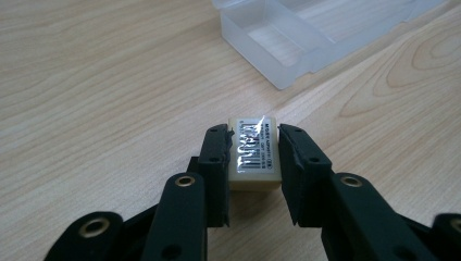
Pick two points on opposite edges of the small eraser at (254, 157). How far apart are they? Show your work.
True size ≈ 3.1 cm
Endpoints: (254, 117), (254, 189)
Apparent size = 189 - 117 = 72 px
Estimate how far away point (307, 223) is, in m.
0.08
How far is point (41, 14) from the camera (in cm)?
19.3
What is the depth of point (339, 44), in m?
0.15
